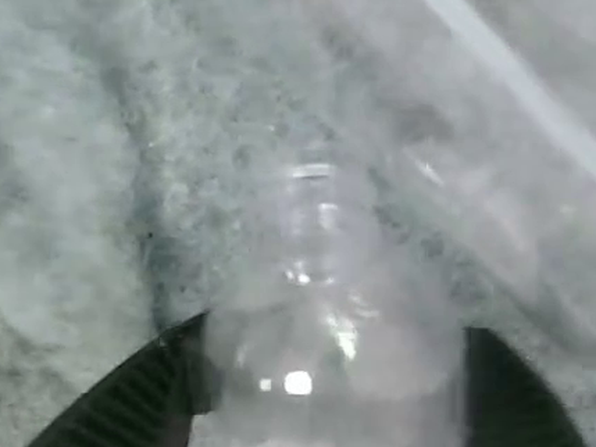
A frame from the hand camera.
Check whether the distance from the camera to point [395, 120] exceeds 6.6 cm. Write 1 for yes and 0 for no. Answer: 1
Tell me how far into the scene point [196, 190] sits, measured from the camera. (Unit: centimeters) Use a full sentence. Answer: Judging by eye, point [196, 190] is 11.4 cm from the camera.
What's the depth of point [236, 131] in this frame in centimeters? Use a full sentence. Answer: Seen from the camera, point [236, 131] lies at a depth of 10.9 cm.
Depth-wise, point [396, 2] or point [211, 283]: which comes first? Use a full sentence. Answer: In the comparison between point [396, 2] and point [211, 283], the closer to the camera is point [396, 2].
I'd like the distance from the camera to point [588, 117]. (Unit: centimeters) Use a full sentence. Answer: In camera coordinates, point [588, 117] has a depth of 10.8 cm.
